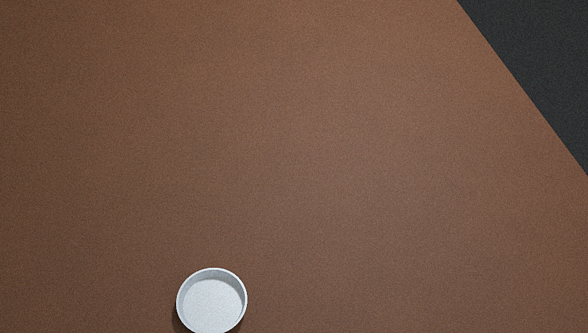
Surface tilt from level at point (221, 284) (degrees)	0°
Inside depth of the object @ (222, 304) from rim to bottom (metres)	0.009 m
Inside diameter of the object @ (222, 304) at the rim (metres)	0.057 m
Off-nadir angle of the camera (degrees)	32°
